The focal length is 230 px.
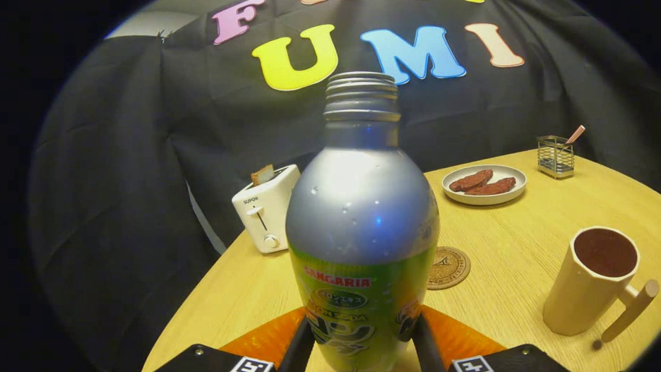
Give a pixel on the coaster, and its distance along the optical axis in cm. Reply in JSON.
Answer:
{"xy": [448, 267], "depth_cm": 26.8}

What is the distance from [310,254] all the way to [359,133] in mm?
51

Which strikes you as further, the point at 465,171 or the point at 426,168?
the point at 426,168

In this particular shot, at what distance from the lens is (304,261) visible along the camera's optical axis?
0.08 m

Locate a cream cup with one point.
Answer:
(590, 284)

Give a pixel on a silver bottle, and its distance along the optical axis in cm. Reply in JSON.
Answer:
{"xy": [361, 236], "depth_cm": 6.9}

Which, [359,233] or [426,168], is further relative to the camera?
[426,168]

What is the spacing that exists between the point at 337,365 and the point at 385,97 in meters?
0.17

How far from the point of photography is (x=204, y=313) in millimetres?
332

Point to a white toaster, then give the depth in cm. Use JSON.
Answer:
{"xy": [266, 208], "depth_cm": 43.8}

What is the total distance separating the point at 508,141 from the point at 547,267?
28.56 inches

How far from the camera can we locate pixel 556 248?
0.662ft

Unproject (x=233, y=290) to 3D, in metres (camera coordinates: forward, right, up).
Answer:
(0.384, -0.200, -0.223)

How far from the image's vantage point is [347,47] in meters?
0.69

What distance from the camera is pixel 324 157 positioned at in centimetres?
8.6

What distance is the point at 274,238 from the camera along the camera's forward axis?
1.491ft

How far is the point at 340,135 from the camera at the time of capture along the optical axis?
83 millimetres

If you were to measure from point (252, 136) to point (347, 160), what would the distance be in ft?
2.58

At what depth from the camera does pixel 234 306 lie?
335 mm

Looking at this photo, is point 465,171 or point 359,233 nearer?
point 359,233

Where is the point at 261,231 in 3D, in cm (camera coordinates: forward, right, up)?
(45.2, -14.3, -10.1)

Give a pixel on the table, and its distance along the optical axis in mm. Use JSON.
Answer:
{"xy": [527, 236], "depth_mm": 254}
